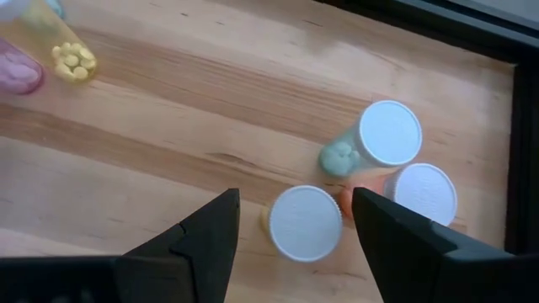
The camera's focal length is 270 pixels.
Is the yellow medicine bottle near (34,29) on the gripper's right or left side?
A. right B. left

B.

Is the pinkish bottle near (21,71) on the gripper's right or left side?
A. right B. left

B.

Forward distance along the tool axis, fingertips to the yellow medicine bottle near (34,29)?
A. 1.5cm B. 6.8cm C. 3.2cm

C.

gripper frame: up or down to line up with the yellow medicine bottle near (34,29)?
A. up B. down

A.

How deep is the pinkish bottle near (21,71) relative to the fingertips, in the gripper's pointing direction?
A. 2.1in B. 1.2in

A.

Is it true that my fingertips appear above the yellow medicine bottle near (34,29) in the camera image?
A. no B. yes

A.

